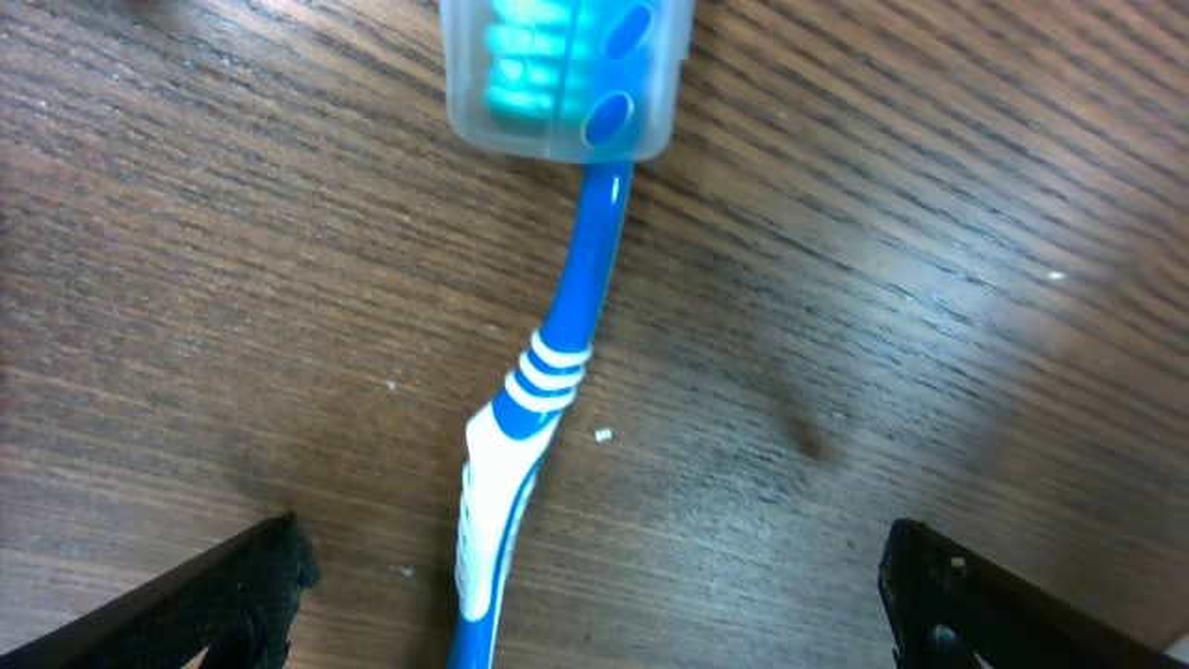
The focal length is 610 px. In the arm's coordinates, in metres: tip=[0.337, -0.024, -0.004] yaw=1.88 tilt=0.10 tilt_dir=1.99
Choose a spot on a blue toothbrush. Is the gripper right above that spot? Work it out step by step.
Blue toothbrush: pixel (563, 65)
Spot straight below the gripper: (585, 517)
Offset right in the picture ≈ -0.004 m
Offset up in the picture ≈ 0.070 m
Picture right, in the arm's axes = (cos(yaw), sin(yaw)) = (cos(1.88), sin(1.88)) = (-0.304, 0.953)
Picture up, in the arm's axes = (-sin(yaw), cos(yaw)) = (-0.953, -0.304)
Move = offset right · picture right + offset up · picture up = -0.004 · (-0.304, 0.953) + 0.070 · (-0.953, -0.304) = (-0.065, -0.025) m
Goal = tip + move = (0.337, -0.024) + (-0.065, -0.025) = (0.272, -0.049) m
Distance to move = √((-0.065)² + (-0.025)²) = 0.070 m
Lined up (within 0.02 m)? 0.070 ≥ 0.02, so no
